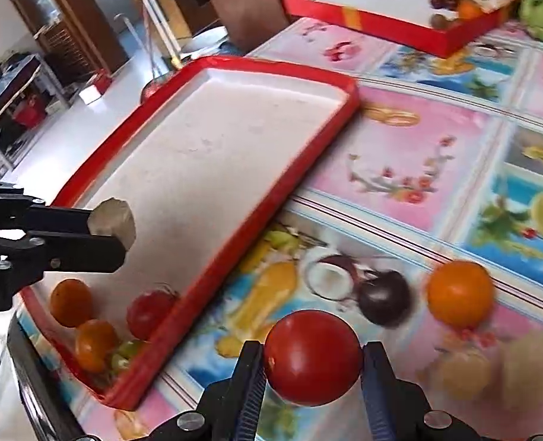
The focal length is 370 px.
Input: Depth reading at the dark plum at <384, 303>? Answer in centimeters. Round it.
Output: 17 cm
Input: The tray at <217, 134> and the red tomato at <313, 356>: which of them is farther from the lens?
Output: the tray
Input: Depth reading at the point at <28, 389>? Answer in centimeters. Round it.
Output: 23 cm
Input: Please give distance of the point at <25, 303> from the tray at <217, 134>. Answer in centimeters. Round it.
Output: 22 cm
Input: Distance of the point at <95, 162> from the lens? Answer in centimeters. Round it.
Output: 33 cm
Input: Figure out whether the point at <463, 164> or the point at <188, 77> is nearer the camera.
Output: the point at <463, 164>
